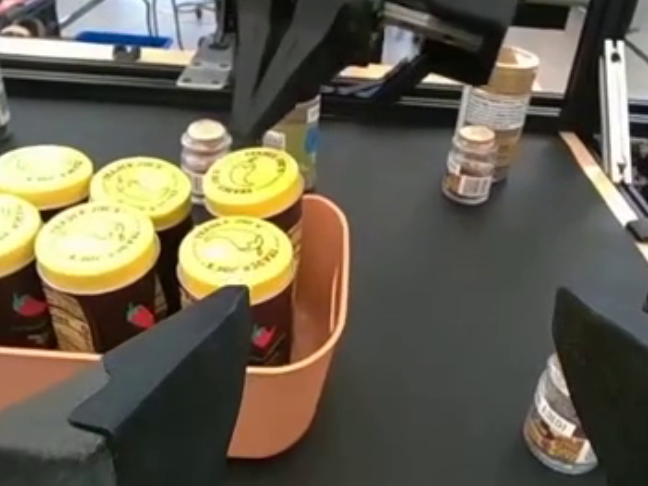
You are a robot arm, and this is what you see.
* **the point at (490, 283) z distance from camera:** 0.43 m
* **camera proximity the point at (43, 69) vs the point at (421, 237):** The point at (421, 237)
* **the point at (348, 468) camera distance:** 0.30 m
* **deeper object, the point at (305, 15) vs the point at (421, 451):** The point at (421, 451)
